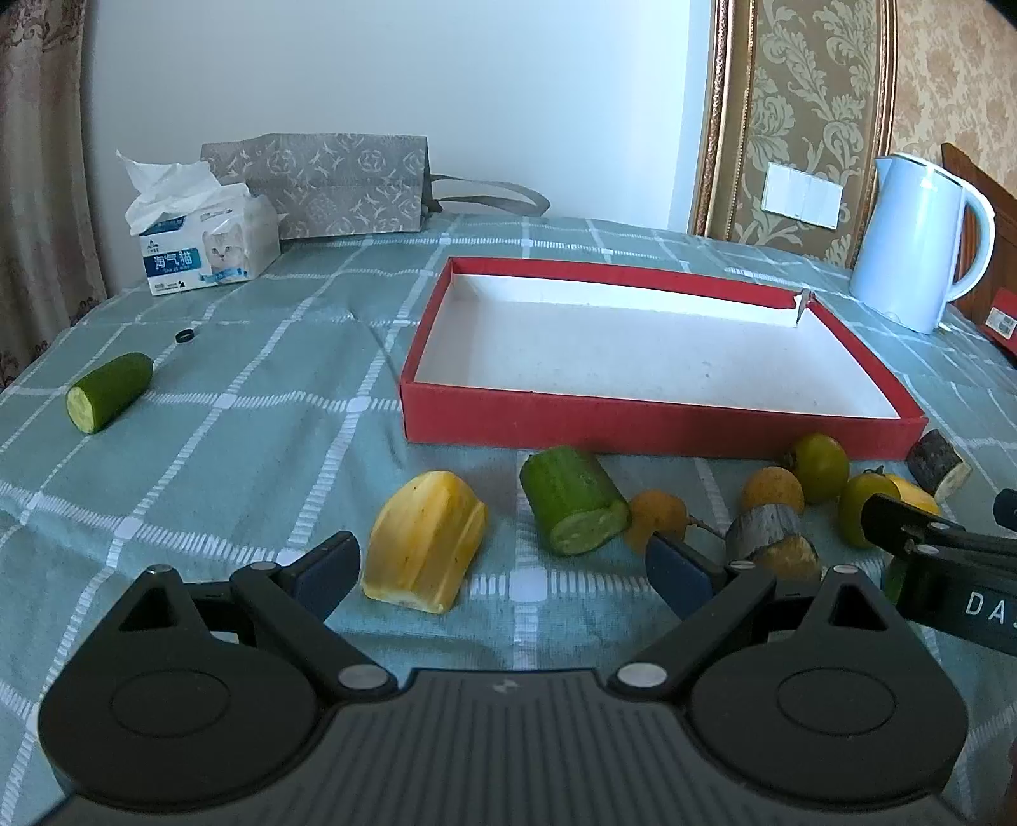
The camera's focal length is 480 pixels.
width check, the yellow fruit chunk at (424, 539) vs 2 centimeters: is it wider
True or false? True.
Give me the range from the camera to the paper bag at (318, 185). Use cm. About 46.7 centimeters from the camera.
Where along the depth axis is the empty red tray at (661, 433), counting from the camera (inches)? The camera is 8.3 inches from the empty red tray at (661, 433).
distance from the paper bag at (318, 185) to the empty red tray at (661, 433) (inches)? Somewhere around 18.6 inches.
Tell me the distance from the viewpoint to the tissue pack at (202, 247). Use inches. 14.4 inches from the camera.
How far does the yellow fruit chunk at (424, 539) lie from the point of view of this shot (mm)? The camera is 148 millimeters from the yellow fruit chunk at (424, 539).
